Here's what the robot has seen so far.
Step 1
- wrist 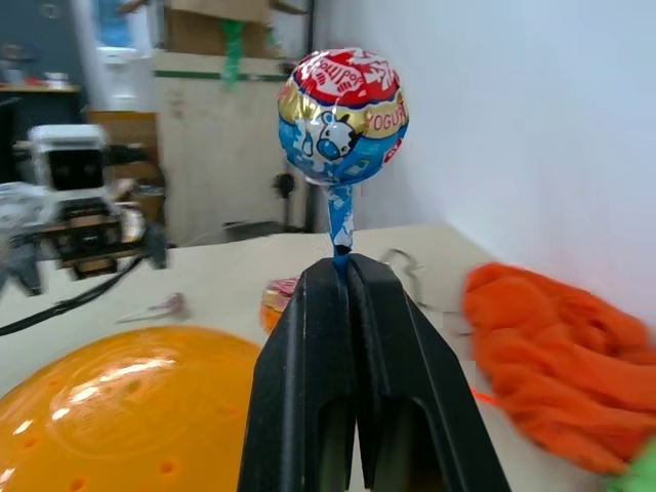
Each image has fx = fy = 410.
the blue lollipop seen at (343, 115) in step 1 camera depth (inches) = 3.7
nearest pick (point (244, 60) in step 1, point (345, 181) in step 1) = point (345, 181) in step 1
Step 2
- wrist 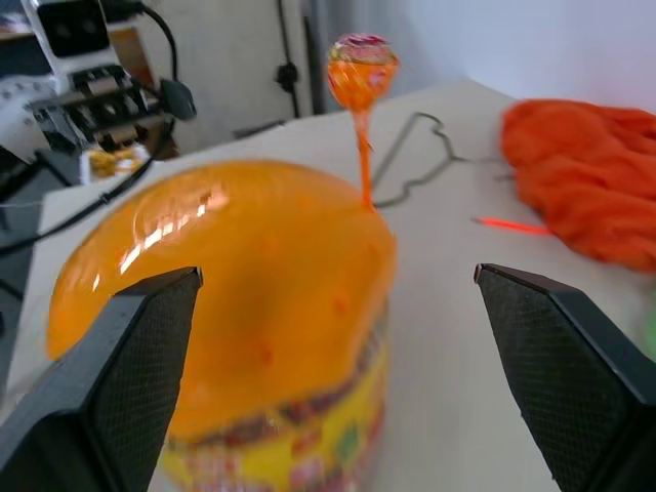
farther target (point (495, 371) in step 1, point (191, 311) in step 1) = point (191, 311) in step 1
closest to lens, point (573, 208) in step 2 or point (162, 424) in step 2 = point (162, 424) in step 2
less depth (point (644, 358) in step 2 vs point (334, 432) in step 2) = point (644, 358) in step 2
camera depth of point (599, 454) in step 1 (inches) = 13.8
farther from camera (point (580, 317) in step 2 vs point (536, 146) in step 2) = point (536, 146) in step 2
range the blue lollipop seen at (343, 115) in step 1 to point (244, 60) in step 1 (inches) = 39.1
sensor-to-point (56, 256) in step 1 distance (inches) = 11.7
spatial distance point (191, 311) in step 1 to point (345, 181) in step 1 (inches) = 19.0
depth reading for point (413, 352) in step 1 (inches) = 2.5
